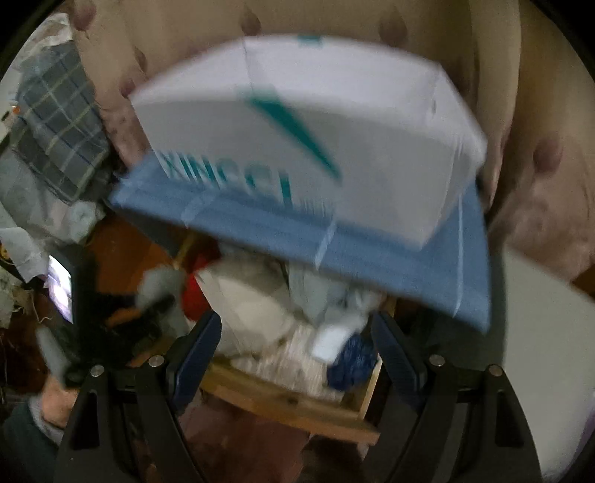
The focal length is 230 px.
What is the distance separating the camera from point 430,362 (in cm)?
6.8

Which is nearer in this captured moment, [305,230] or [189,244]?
[305,230]

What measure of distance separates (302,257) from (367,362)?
0.673 feet

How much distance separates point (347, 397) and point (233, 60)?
0.57 m

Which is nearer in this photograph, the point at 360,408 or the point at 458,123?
the point at 458,123

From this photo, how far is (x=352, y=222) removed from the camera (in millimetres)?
185

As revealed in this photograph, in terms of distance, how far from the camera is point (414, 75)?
0.21 m

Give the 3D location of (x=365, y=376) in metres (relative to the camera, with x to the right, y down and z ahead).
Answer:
(0.097, 0.175, 0.280)

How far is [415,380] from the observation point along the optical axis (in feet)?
0.20

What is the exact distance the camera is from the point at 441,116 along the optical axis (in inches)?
6.90

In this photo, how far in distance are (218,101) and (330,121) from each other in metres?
0.08

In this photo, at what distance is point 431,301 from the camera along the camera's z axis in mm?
156

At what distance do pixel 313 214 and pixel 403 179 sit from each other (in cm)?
8.8

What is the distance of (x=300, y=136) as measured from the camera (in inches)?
5.09

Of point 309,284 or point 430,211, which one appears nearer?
point 430,211

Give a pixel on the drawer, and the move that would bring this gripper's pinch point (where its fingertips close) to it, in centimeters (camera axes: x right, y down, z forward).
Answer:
(283,401), offset (-1.9, 15.8, 12.3)

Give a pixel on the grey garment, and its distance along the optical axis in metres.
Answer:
[160, 286], 0.247 metres

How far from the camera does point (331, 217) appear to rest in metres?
0.19

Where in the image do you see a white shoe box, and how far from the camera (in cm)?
(316, 149), 13.4 cm

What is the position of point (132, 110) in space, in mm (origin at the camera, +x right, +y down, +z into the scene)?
(-515, -444, 475)
